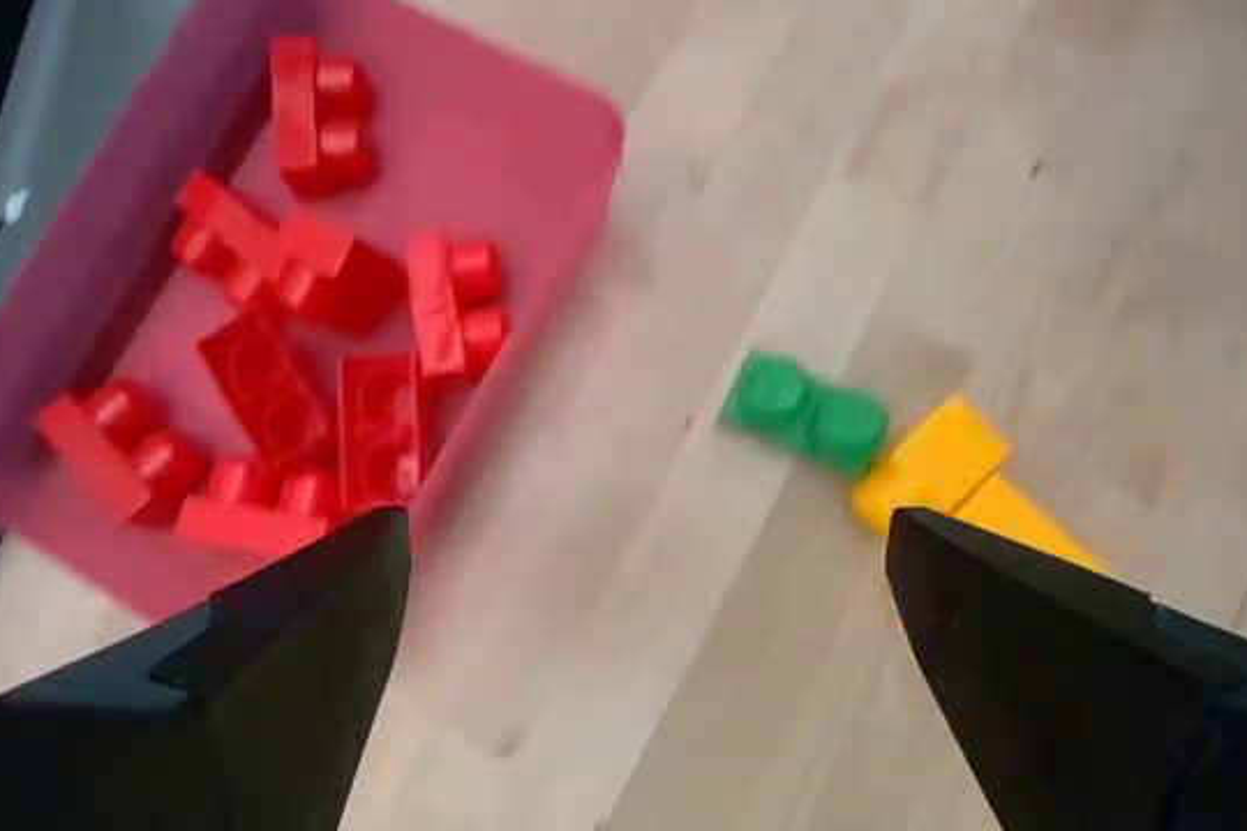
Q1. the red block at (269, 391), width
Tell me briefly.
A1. 0.034 m or so.

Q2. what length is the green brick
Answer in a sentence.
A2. I'd guess 0.062 m.

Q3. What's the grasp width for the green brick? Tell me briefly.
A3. Approximately 0.032 m.

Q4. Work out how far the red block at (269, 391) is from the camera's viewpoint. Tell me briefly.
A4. Looks like 0.310 m.

